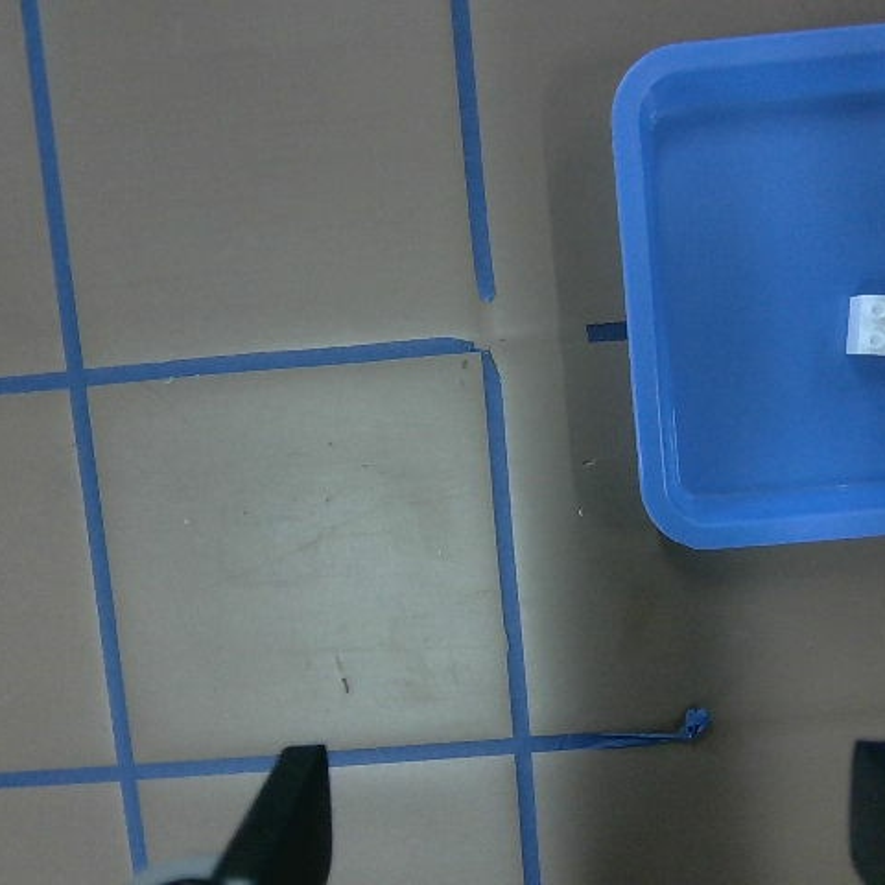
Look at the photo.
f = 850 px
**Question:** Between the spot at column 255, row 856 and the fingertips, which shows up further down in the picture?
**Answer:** the spot at column 255, row 856

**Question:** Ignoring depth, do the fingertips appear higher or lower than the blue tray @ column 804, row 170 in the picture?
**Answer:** lower

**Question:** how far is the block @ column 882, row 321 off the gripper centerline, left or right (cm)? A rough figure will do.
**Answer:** right by 18 centimetres

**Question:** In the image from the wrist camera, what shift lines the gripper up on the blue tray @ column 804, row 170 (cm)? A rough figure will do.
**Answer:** right by 14 centimetres; up by 17 centimetres

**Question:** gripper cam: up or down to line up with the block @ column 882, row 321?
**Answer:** up

